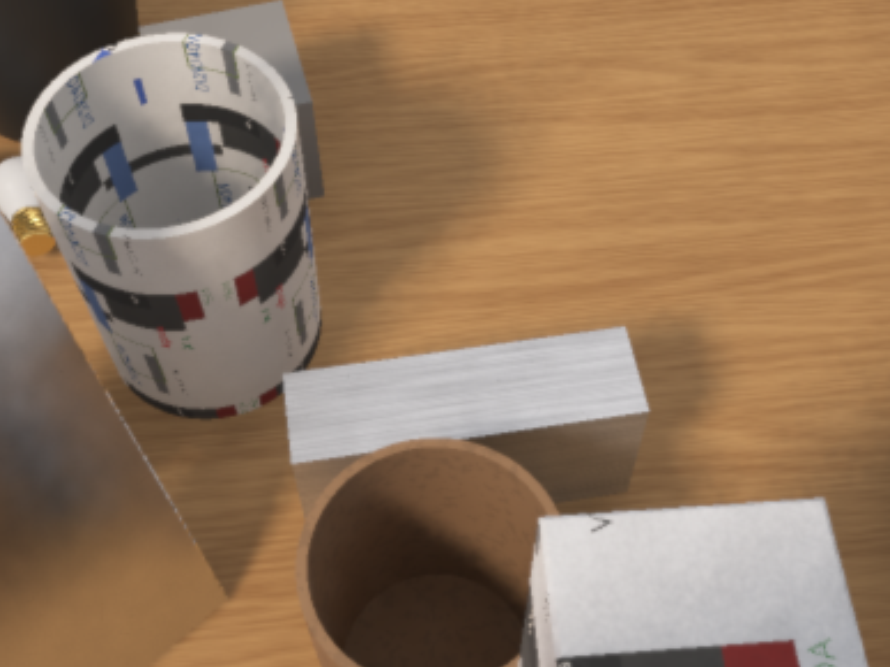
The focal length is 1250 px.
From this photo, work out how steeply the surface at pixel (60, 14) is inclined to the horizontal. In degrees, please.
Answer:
82 degrees
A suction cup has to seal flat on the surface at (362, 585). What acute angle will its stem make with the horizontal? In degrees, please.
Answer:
3 degrees
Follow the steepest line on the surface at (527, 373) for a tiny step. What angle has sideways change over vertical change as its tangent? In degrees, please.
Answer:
90 degrees
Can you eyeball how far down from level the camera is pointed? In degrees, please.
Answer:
58 degrees
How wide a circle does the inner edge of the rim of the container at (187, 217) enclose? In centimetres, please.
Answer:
6.4 centimetres
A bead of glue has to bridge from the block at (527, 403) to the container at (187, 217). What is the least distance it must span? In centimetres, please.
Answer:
2.1 centimetres
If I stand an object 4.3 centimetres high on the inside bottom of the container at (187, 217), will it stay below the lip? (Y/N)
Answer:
Y
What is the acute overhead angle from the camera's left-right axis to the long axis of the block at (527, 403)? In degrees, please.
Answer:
9 degrees
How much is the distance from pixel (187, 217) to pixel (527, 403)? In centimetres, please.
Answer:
13.8 centimetres
